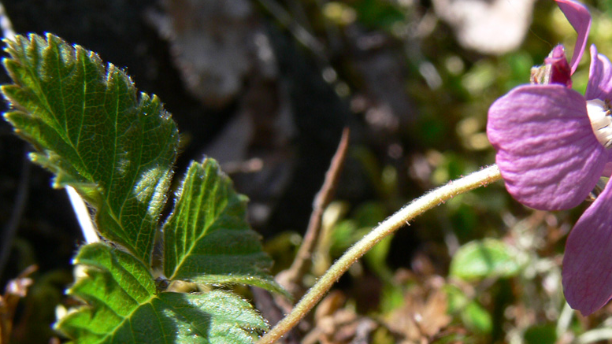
From the camera, how far is the plant stem located at 372,242? Answer: 2.9 inches.
How far off is the pink flower located at 577,159 from whoever took this picture? Answer: 2.9 inches.
Report the depth value at the flower petal located at 609,245. Answer: 2.9 inches.
